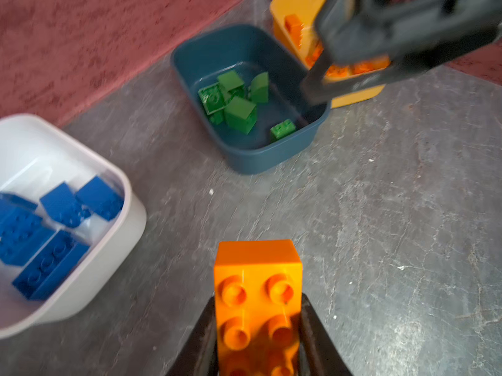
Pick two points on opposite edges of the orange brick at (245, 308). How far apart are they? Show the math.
Real span ~ 3.1 cm
Edge pixels: (215, 308), (300, 308)
Span in pixels = 300 - 215 = 85 px
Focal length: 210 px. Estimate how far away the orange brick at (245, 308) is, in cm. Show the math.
Depth = focal length * real span / span in pixels = 210 * 3.1 / 85 = 7.7 cm
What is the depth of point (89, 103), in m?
0.397
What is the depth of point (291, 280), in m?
0.075
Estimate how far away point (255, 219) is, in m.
0.274
